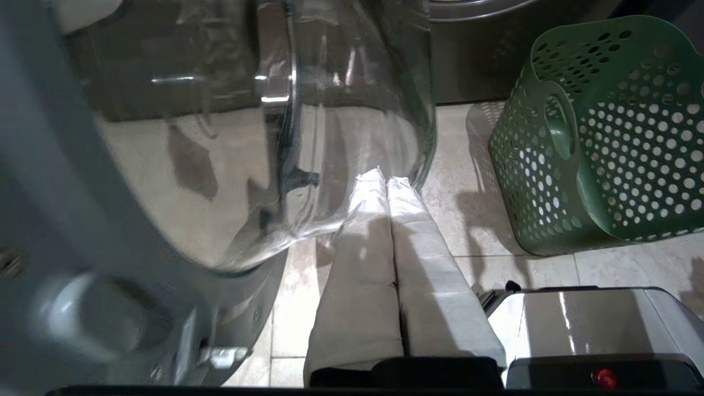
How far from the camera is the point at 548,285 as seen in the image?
77.2 centimetres

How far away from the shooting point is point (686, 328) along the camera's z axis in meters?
0.509

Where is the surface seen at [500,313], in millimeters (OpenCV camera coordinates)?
(217, 161, 519)

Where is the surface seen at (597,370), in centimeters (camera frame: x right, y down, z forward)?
(34.2, 23.4, 49.3)

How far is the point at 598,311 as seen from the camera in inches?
20.30

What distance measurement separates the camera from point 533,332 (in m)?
0.510

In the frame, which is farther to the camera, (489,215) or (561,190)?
(489,215)

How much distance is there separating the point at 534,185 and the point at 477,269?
8.81 inches

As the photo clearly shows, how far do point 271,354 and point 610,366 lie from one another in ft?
1.905

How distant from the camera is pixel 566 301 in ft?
1.707

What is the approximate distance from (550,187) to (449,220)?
0.252 meters

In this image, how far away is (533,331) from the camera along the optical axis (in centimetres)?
51.1

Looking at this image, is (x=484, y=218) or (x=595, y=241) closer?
(x=595, y=241)

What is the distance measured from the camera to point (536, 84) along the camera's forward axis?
60.5 cm

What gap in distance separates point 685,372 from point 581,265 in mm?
311

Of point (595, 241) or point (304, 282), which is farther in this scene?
point (304, 282)

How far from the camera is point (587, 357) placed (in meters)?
0.499

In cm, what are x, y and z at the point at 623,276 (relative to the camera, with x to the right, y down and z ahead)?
(59.7, 16.3, 77.6)

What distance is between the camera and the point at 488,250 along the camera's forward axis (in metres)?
0.796

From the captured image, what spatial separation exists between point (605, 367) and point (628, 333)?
6.1cm

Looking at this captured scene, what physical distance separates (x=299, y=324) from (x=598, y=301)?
53.3 cm
